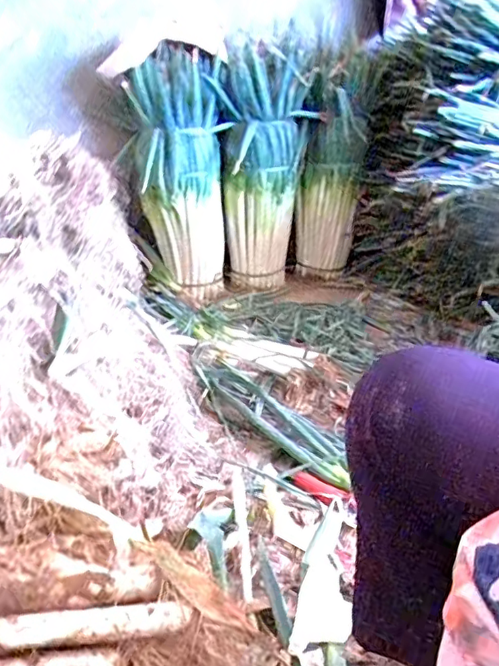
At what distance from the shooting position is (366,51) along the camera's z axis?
5.656 ft

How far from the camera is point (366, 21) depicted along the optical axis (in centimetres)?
170.6

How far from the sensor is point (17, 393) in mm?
556

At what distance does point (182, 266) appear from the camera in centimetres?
183.4

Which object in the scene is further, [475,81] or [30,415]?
[475,81]

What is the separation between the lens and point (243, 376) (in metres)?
1.270

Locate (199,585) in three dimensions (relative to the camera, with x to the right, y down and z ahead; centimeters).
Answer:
(-4.5, 22.5, 47.3)

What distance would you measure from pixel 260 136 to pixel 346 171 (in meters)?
0.317

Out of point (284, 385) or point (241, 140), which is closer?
point (284, 385)

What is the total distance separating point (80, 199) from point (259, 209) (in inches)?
50.05

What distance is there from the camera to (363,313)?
1687 mm

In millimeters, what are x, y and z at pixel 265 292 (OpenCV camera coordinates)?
(60, -148, 1932)

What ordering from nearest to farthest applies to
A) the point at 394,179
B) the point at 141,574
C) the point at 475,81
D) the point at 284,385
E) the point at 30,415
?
the point at 141,574 → the point at 30,415 → the point at 284,385 → the point at 475,81 → the point at 394,179

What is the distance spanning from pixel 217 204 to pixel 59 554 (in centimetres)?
140.0

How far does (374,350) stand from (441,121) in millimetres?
741

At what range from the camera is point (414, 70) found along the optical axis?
159.2cm

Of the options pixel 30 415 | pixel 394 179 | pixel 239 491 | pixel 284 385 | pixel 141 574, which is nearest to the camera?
pixel 141 574

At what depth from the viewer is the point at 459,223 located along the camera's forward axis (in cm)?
157.1

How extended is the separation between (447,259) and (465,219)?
0.173 m

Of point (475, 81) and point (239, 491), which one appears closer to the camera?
point (239, 491)

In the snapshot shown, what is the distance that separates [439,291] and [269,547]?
1202 mm

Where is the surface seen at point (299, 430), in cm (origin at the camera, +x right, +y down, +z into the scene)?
(10.0, 19.4, 106.2)

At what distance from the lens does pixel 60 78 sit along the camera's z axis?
1629 millimetres
